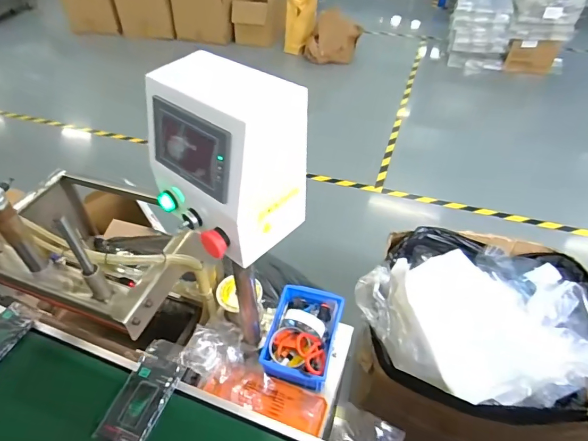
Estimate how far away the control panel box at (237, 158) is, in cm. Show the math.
Opposite edges: (237, 62), (237, 264)
True size ≈ 26.5 cm
Apparent size = 264 - 62 = 202 px
Focal length ≈ 400 px
Depth = focal length * true size / apparent size = 400 * 26.5 / 202 = 52.5 cm
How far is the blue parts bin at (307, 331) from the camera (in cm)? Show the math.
Opposite edges: (312, 287), (288, 381)
True size ≈ 21.0 cm
Apparent size = sqrt((312 - 288)^2 + (381 - 287)^2) = 97 px
Depth = focal length * true size / apparent size = 400 * 21.0 / 97 = 86.6 cm
